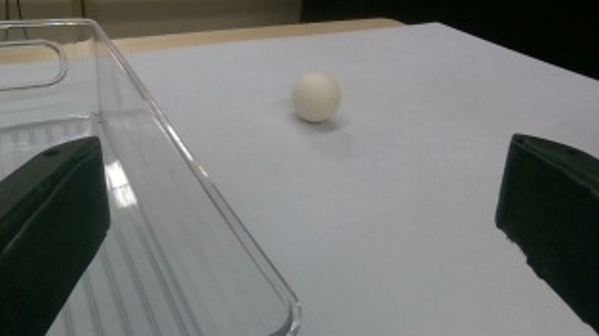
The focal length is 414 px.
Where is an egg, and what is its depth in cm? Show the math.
Pixel: (316, 98)
Edge pixels: (292, 98), (341, 98)
Apparent size = 341 - 292 = 49 px
Real size ~ 3.9 cm
Distance = focal length * real size / apparent size = 414 * 3.9 / 49 = 33.0 cm
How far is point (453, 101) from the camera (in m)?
0.409
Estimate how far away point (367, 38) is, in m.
0.551
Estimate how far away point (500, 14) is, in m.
1.028
